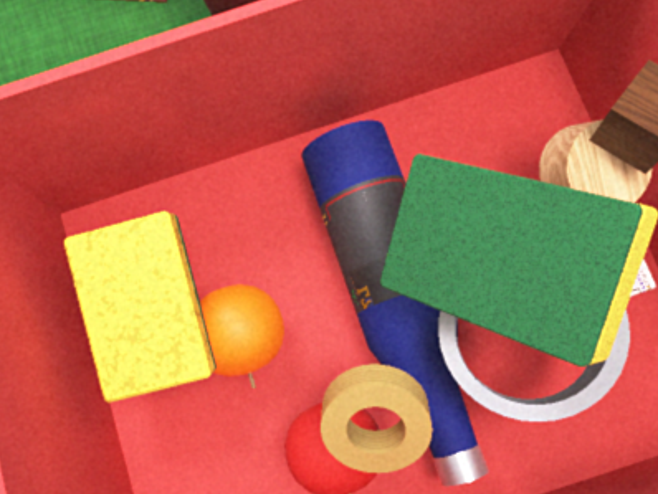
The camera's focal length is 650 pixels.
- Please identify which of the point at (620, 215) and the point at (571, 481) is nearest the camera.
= point at (620, 215)
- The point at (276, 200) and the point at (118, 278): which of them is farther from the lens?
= point at (276, 200)
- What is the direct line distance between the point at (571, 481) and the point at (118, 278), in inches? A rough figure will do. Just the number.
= 12
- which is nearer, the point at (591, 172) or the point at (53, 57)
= point at (591, 172)
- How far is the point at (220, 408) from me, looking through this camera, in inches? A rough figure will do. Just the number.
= 17
